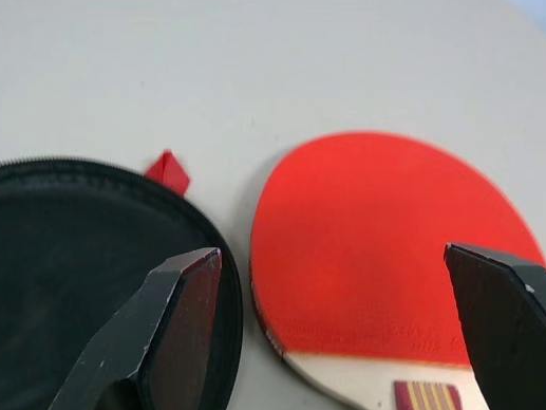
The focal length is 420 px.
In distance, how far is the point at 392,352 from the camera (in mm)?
189

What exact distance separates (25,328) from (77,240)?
4.8 centimetres

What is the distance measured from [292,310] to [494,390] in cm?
12.1

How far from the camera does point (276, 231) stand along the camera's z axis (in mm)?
222

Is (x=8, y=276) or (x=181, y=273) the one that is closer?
(x=181, y=273)

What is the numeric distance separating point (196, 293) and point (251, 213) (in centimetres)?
16.3

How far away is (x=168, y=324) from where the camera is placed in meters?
0.068

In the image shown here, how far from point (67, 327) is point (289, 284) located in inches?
4.08

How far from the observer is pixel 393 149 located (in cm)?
28.7

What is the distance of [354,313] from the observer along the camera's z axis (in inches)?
7.79

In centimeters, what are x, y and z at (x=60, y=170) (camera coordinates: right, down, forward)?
(-11.9, -1.9, 23.6)

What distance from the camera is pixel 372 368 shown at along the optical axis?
184 mm

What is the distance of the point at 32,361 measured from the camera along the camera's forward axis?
0.177 m

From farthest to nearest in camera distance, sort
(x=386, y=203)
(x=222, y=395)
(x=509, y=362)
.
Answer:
(x=386, y=203) → (x=222, y=395) → (x=509, y=362)

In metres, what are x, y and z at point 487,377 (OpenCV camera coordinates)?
(0.043, 0.035, 0.081)

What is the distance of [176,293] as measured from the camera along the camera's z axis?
0.074 m

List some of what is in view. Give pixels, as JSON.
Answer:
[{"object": "table tennis paddle", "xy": [375, 249]}]

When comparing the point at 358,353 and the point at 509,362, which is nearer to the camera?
the point at 509,362
